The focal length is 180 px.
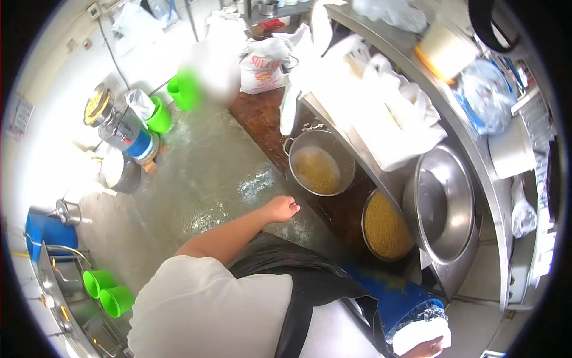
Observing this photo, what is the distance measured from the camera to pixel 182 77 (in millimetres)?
1339

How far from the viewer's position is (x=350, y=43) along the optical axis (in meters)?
0.503

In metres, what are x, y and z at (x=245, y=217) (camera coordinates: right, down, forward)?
(-0.091, 0.089, 0.454)

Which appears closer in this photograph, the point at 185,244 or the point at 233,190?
the point at 185,244

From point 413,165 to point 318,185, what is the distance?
0.721m

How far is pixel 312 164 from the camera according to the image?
133.8 cm

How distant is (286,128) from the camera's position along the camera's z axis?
1.013 metres

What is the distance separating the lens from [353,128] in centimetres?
70.8

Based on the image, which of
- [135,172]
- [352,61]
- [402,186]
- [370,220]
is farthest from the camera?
[135,172]

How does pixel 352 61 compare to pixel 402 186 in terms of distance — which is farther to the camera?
pixel 402 186

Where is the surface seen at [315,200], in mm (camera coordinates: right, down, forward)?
(254, 139, 1388)

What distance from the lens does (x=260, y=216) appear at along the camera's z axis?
47.4 centimetres

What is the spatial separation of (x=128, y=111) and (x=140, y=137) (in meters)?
0.310

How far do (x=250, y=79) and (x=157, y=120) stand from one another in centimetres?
93.3

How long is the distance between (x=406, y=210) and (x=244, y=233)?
62.7 cm

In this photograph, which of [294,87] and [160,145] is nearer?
[294,87]

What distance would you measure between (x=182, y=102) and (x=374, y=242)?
2062 mm

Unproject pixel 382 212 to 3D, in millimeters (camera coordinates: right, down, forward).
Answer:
(701, 208, 1127)

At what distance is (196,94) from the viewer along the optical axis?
4.808 feet

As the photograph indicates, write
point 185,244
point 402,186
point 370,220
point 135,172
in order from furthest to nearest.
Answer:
point 135,172, point 370,220, point 402,186, point 185,244

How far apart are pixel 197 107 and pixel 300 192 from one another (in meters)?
1.267

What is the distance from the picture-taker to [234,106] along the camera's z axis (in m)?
1.543

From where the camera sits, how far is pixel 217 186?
146.2 centimetres
